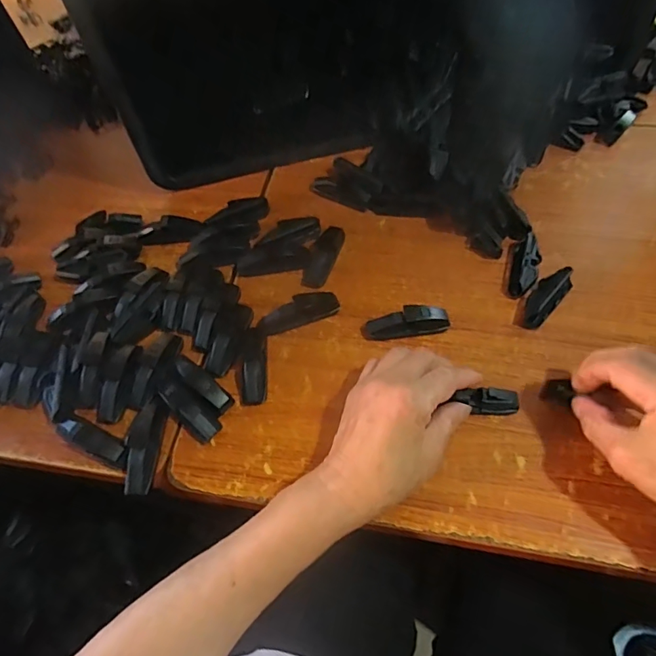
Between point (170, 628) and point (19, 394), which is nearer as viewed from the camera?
point (170, 628)

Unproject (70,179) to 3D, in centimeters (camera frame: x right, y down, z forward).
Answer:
(-33.4, -19.3, 61.9)

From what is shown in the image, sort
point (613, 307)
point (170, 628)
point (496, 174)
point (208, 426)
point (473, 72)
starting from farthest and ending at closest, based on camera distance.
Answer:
point (473, 72) > point (496, 174) > point (613, 307) > point (208, 426) > point (170, 628)

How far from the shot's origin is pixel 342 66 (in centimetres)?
63.5

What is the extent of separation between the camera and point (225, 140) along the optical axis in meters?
0.59

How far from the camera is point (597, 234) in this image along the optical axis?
1.602ft

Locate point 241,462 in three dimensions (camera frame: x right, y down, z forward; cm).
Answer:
(-6.9, 10.8, 38.1)

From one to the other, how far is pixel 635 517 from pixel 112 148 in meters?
0.70

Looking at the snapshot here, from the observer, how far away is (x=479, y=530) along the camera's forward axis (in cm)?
34.3

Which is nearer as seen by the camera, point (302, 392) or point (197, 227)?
point (302, 392)

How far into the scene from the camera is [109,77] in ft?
1.52

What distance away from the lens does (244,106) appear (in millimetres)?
610

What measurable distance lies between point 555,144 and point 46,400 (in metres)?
0.59

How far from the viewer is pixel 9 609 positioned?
647mm

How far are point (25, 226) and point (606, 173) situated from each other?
66.4 cm

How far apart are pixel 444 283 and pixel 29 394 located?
39.2 cm

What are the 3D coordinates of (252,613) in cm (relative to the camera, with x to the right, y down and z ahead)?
(-5.0, 18.7, 31.3)

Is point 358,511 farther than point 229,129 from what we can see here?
No

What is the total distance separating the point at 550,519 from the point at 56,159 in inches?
27.76

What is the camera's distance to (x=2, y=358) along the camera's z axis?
16.98 inches

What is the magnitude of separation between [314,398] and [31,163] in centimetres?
51.9

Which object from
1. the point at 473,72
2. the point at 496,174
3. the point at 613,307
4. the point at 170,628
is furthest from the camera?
the point at 473,72

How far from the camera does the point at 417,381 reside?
339mm
